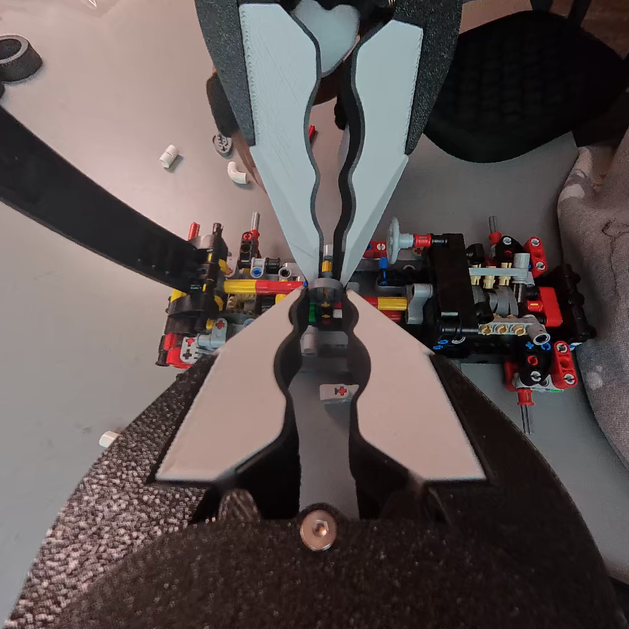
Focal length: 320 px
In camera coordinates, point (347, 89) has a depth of 0.125 m.
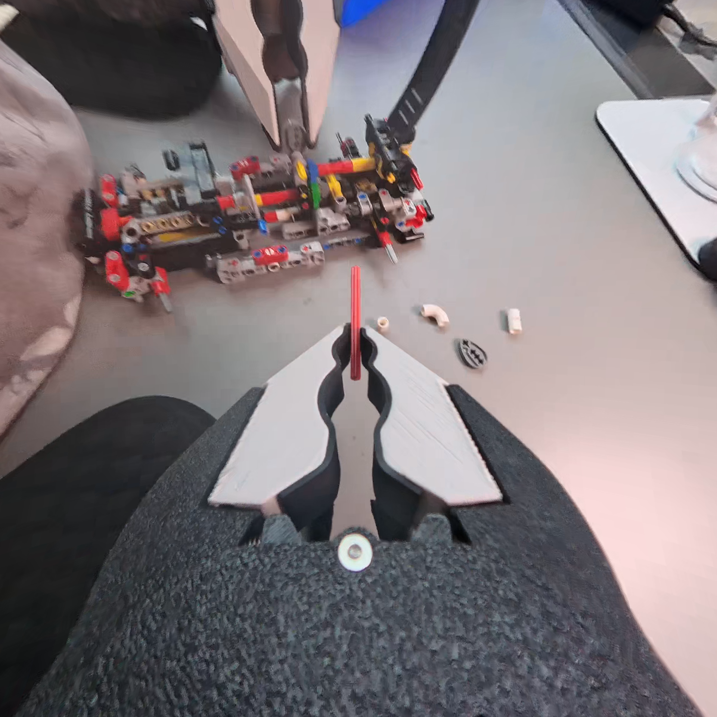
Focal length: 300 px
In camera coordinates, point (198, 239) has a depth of 0.192 m.
